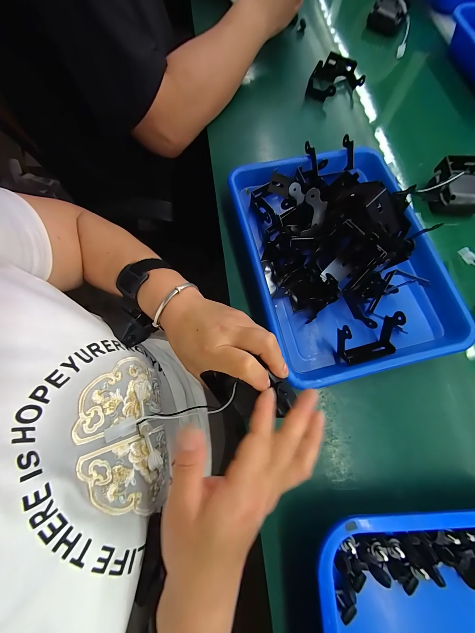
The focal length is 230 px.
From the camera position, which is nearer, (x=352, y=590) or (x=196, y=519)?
(x=196, y=519)

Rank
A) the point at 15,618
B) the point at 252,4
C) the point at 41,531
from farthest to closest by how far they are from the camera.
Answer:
the point at 252,4 → the point at 41,531 → the point at 15,618

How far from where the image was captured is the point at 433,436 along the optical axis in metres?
0.270

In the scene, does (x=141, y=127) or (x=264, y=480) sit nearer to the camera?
(x=264, y=480)

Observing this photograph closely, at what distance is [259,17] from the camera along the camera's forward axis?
0.369 meters

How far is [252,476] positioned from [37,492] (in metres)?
0.133

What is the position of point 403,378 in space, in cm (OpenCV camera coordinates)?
(20.6, 7.7, 28.9)

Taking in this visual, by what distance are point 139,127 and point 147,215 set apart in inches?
10.67

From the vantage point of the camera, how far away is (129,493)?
0.182 meters

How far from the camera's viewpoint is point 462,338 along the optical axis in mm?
278

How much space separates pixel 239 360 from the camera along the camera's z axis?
18.2cm

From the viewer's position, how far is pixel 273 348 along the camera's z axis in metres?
0.194

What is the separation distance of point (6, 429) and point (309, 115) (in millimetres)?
608

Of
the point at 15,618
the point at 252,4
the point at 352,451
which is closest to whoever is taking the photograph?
the point at 15,618

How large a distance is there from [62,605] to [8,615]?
28mm

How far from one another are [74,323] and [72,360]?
0.125ft

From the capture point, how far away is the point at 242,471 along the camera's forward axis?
0.154m

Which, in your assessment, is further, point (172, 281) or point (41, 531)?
point (172, 281)

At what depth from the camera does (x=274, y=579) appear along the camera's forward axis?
23.4 cm

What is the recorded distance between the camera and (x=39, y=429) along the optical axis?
16.2cm

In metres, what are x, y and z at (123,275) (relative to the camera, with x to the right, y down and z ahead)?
(-0.125, -0.045, 0.254)

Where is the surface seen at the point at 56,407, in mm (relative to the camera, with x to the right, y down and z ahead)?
(-134, 67, 172)

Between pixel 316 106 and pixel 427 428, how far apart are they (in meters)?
0.557
